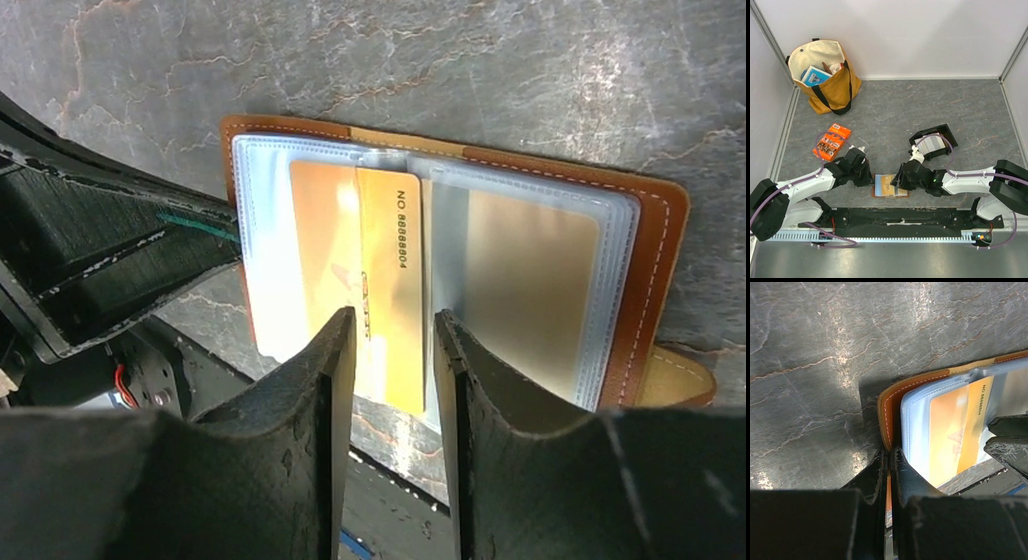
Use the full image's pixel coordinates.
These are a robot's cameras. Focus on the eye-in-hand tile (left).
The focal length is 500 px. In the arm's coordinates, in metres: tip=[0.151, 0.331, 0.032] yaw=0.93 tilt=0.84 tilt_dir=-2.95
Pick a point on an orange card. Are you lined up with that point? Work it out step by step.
Orange card: at (385, 230)
Spot straight below the gripper: (414, 309)
Gap right in the picture: about -0.010 m
Gap up in the picture: about 0.025 m
Picture right, in the arm's axes = (cos(yaw), sin(yaw)) = (cos(0.93), sin(0.93)) = (0.598, 0.802)
Picture up, in the arm's axes = (-sin(yaw), cos(yaw)) = (-0.802, 0.598)
Move = gap right * picture right + gap up * picture up = -0.010 * (0.598, 0.802) + 0.025 * (-0.802, 0.598) = (-0.026, 0.007) m
Goal = tip + move = (0.151, 0.331) + (-0.026, 0.007) = (0.125, 0.338) m
Distance to move = sqrt((-0.026)^2 + 0.007^2) = 0.027 m
Lined up (within 0.02 m)? 0.027 >= 0.02, so no
